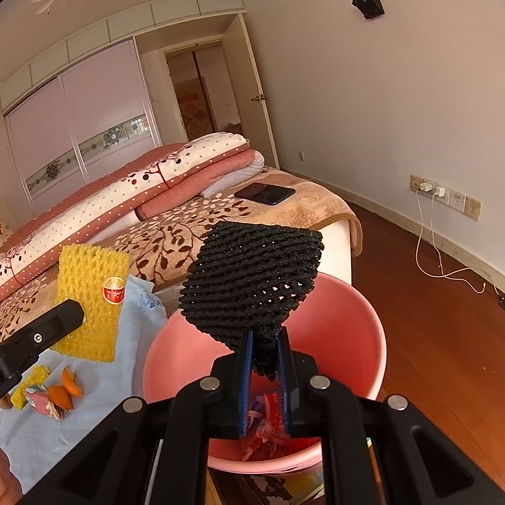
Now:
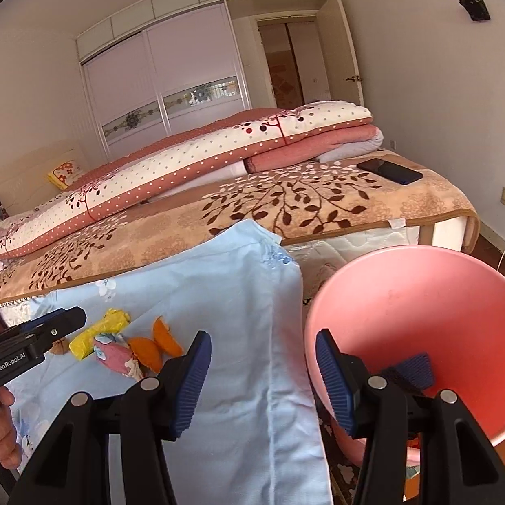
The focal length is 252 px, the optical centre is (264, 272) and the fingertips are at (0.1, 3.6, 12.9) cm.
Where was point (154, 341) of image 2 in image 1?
[62, 386]
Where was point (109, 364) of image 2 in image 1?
[38, 409]
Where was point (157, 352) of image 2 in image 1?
[65, 394]
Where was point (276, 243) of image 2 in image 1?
[144, 291]
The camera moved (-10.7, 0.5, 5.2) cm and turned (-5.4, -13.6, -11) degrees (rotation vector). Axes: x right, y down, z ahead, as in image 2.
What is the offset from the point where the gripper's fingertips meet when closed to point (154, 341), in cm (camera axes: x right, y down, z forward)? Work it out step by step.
Match in image 1: (62, 386)
Lens distortion: too large to triangulate
Estimated depth ≈ 24.3 cm
Right of the camera ≈ -11.8 cm
Down from the camera ≈ 7.3 cm
Offset = (right, down, depth) − fingertips = (-11.8, 7.3, 24.3) − (0.1, 3.6, 12.9) = (-11.9, 3.7, 11.4) cm
Between the fingers? no
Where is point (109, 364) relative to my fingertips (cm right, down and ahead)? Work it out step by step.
Match in image 1: (38, 409)
Lens distortion: too large to triangulate
Estimated depth ≈ 22.6 cm
Right of the camera ≈ -17.2 cm
Down from the camera ≈ 10.2 cm
Offset = (right, down, depth) − fingertips = (-17.2, 10.2, 22.6) − (0.1, 3.6, 12.9) = (-17.3, 6.6, 9.7) cm
Between the fingers? no
